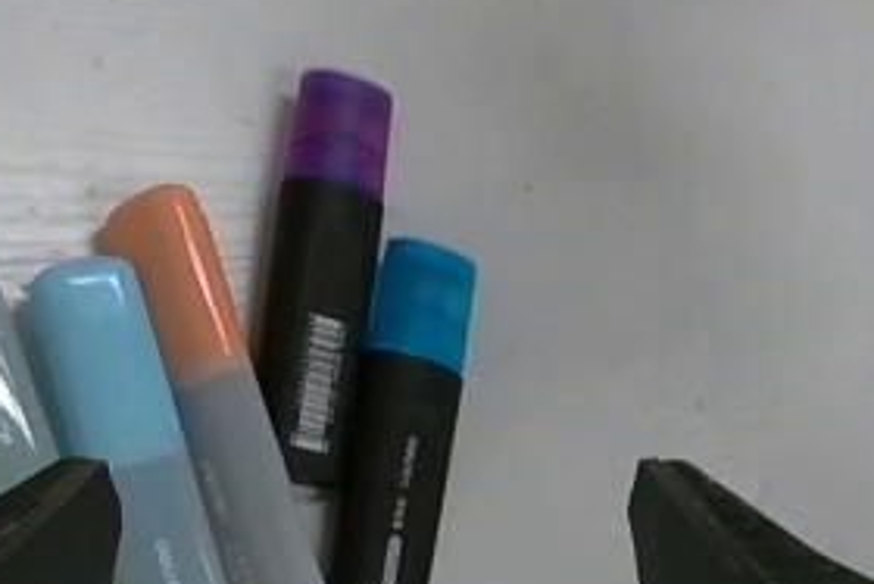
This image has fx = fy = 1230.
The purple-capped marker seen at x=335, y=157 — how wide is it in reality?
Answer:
Close to 2.5 centimetres.
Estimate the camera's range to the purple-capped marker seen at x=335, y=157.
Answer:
It's 30.4 centimetres away.
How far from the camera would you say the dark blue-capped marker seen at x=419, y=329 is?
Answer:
Somewhere near 30.3 centimetres.
